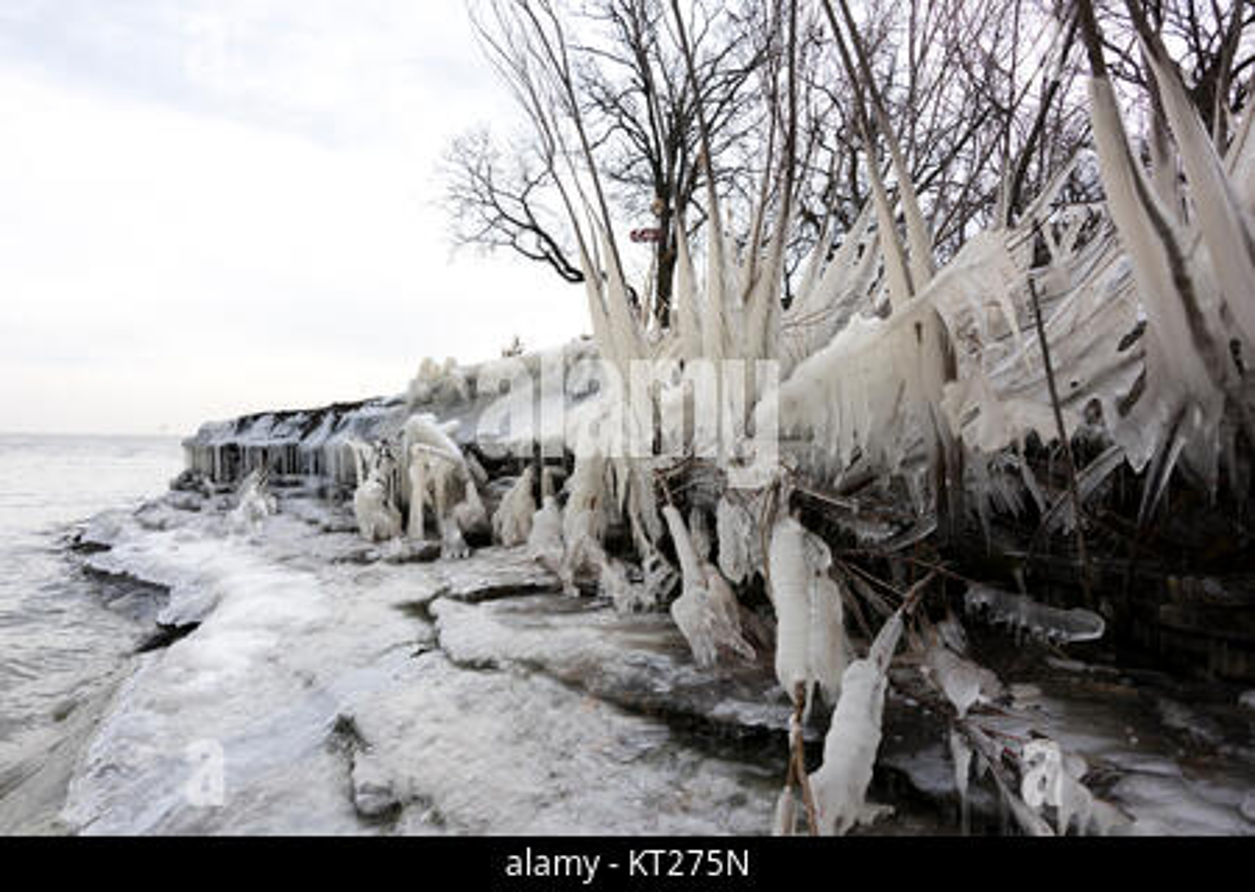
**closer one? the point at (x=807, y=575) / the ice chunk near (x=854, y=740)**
ice chunk near (x=854, y=740)

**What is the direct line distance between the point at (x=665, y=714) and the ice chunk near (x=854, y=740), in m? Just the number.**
0.64

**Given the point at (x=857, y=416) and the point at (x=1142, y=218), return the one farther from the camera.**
point at (x=857, y=416)

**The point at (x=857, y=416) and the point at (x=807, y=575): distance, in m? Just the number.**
0.54

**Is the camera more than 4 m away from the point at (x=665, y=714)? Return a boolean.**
false

